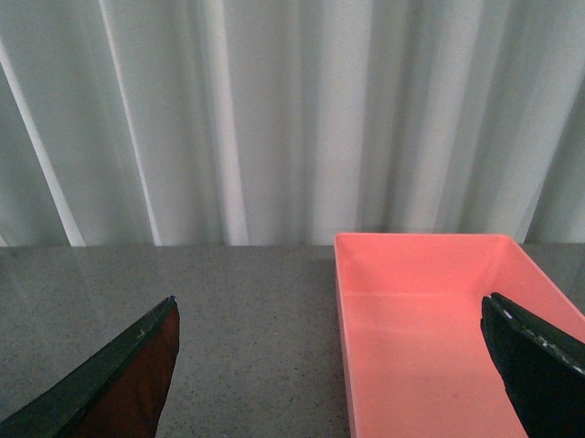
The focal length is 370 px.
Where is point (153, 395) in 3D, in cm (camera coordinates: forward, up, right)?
(8.5, -4.0, -3.3)

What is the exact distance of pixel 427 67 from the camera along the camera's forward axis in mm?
522

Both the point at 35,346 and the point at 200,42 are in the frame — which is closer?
the point at 35,346

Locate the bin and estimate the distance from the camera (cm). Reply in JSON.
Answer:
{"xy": [429, 338], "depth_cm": 47.2}

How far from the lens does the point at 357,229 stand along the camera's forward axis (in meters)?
0.68

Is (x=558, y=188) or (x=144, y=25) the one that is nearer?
(x=144, y=25)

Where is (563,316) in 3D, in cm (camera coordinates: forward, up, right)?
(38.4, -9.9, 28.9)

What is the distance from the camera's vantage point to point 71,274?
0.61m

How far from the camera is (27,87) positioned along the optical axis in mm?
532

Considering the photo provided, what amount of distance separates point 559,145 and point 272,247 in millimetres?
517

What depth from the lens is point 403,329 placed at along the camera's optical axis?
48.7cm

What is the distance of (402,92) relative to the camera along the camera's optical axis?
22.21 inches

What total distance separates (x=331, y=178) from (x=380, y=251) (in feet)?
0.54

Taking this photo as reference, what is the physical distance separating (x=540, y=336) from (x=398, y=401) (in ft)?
1.20

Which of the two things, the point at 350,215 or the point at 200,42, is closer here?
the point at 200,42

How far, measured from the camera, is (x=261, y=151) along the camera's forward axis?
60.3 centimetres

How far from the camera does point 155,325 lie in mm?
84

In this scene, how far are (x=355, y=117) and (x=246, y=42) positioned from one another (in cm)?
19.3
